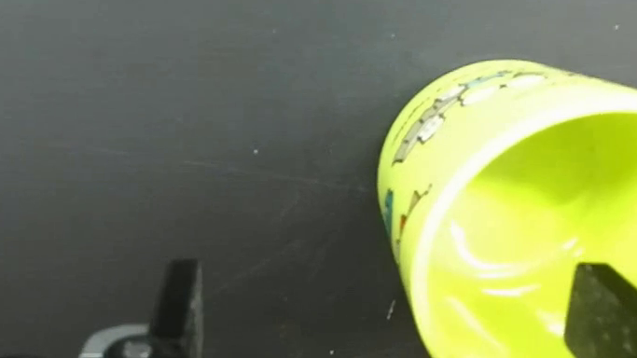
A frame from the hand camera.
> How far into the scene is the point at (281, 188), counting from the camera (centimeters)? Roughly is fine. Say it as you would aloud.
twenty-six centimetres
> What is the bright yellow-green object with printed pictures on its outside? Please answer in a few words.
A cup
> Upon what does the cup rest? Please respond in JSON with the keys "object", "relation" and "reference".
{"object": "cup", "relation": "on", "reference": "dark surface"}
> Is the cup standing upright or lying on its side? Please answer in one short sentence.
The cup is lying on its side.
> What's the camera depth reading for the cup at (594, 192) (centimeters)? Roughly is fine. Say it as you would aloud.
twenty-three centimetres
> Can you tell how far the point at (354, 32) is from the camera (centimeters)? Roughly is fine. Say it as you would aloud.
twenty-four centimetres
